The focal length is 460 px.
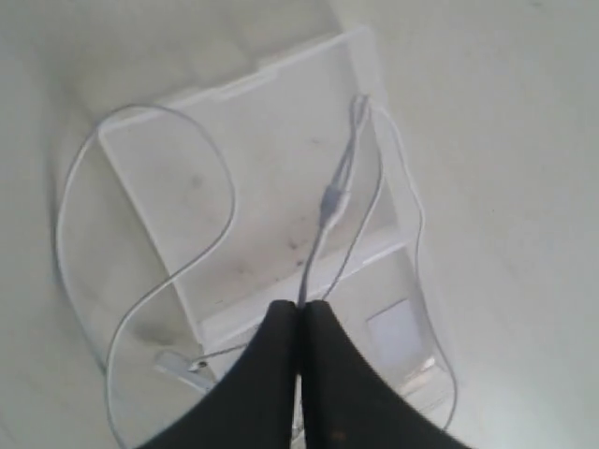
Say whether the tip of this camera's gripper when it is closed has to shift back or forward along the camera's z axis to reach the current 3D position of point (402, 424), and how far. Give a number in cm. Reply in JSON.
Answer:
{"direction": "back", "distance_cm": 5.3}

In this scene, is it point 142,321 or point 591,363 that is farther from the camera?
point 591,363

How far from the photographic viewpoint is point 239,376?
0.264 feet

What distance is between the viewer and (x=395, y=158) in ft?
0.721

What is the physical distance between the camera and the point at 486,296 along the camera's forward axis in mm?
254

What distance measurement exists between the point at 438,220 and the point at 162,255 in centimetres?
13.5

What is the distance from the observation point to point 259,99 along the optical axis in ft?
0.635

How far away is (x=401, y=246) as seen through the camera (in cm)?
23.0

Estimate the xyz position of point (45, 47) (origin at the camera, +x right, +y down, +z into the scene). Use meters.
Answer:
(-0.090, -0.057, 0.166)

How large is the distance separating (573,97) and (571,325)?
135 mm

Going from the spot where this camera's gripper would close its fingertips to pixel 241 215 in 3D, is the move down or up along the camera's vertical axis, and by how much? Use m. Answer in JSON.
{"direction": "up", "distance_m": 0.028}

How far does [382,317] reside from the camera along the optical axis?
234mm

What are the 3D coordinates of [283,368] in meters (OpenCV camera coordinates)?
(-0.003, 0.029, 0.084)

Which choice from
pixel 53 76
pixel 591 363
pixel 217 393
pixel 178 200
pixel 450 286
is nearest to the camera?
pixel 217 393

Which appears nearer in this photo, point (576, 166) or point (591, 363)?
point (576, 166)

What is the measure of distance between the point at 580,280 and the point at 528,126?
0.103m

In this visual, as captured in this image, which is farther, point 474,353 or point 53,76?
point 474,353

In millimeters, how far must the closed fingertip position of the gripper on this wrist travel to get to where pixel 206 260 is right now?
88

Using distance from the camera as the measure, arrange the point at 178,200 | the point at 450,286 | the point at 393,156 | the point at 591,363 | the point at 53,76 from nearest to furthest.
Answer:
the point at 53,76 < the point at 178,200 < the point at 393,156 < the point at 450,286 < the point at 591,363

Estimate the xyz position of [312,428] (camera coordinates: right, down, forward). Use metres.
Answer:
(0.003, 0.044, 0.091)

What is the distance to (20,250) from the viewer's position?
0.573ft

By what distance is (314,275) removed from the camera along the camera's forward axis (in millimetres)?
216

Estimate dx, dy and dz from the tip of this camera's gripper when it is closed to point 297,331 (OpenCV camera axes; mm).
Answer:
(0, -4, -18)

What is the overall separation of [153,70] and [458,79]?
14.0cm

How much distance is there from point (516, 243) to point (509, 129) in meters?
0.063

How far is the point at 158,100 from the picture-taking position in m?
0.181

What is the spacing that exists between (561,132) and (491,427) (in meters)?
0.173
